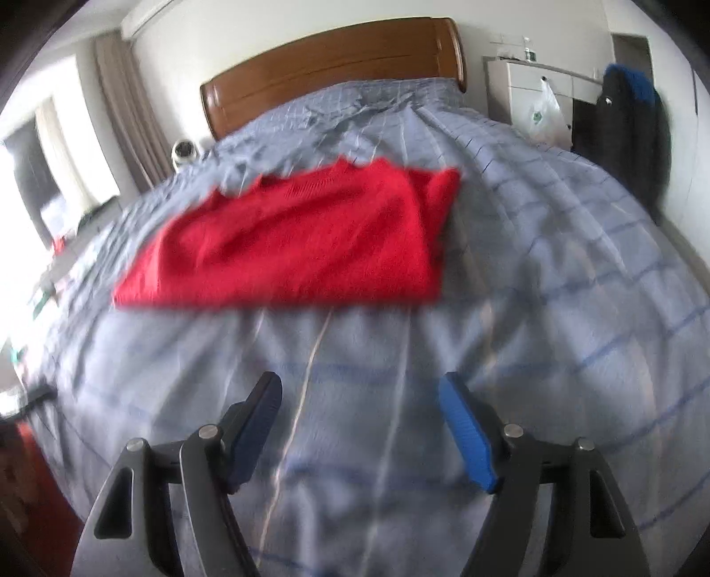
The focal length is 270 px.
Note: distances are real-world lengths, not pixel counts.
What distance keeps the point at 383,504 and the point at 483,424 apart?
57 mm

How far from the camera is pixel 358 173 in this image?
32.3 centimetres

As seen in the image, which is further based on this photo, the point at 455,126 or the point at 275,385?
the point at 455,126

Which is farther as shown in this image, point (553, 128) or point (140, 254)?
point (553, 128)

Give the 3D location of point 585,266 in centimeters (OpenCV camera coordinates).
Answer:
(16.5, -2.9, 14.7)

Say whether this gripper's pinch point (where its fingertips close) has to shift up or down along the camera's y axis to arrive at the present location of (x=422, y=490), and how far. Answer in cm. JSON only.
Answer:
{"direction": "down", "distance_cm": 4.0}

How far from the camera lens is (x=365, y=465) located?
10.3cm

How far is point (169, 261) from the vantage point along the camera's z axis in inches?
9.20

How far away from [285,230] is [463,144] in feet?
1.033

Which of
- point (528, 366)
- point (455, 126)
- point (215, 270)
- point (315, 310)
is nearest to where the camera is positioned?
point (528, 366)

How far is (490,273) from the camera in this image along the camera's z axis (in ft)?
0.564

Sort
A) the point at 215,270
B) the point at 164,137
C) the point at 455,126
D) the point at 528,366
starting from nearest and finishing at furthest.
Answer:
the point at 528,366 → the point at 215,270 → the point at 455,126 → the point at 164,137

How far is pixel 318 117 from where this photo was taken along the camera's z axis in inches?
41.65

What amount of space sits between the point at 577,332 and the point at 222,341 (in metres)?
0.230

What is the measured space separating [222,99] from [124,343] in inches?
82.54

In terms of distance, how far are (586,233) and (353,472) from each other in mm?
253

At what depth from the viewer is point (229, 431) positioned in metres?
0.069

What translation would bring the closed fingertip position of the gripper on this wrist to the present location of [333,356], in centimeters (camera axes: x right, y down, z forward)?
(-1.5, -0.9, 1.8)

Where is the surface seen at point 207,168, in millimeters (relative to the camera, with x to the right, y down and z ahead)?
(-578, -521, 832)

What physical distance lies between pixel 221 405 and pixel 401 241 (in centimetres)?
16.0

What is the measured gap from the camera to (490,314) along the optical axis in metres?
0.149

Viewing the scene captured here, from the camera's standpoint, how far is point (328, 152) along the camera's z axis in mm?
475

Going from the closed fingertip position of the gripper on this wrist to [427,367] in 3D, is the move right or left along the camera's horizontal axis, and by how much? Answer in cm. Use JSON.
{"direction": "right", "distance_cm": 3.2}

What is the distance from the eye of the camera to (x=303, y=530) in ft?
0.290

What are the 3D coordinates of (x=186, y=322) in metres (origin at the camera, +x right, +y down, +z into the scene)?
(-0.145, 0.014, 0.197)

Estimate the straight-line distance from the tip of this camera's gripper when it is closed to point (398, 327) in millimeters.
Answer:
39

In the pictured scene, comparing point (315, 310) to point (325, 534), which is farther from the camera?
point (315, 310)
